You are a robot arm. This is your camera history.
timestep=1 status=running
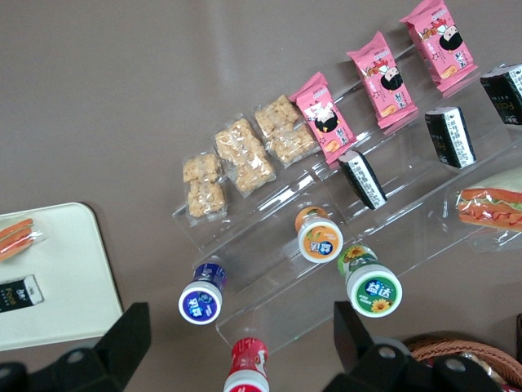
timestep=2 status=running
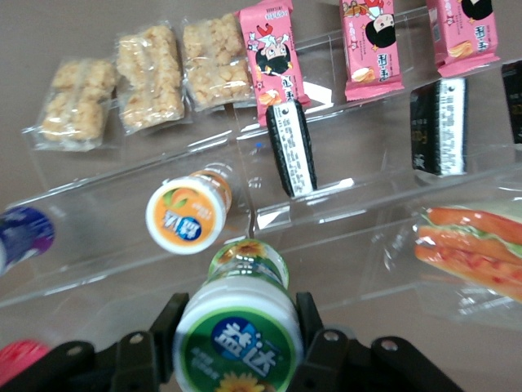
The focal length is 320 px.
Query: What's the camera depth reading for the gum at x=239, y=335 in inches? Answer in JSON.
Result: {"result_in": 4.8}
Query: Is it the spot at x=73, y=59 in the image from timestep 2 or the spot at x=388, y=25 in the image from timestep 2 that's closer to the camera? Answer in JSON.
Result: {"result": "spot at x=388, y=25 in the image from timestep 2"}
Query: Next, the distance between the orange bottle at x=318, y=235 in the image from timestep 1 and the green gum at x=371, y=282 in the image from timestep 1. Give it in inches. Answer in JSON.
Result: {"result_in": 3.3}
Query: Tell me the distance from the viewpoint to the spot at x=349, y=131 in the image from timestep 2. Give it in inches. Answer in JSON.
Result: {"result_in": 15.0}
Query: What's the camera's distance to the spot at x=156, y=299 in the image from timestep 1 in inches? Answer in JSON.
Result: {"result_in": 23.5}
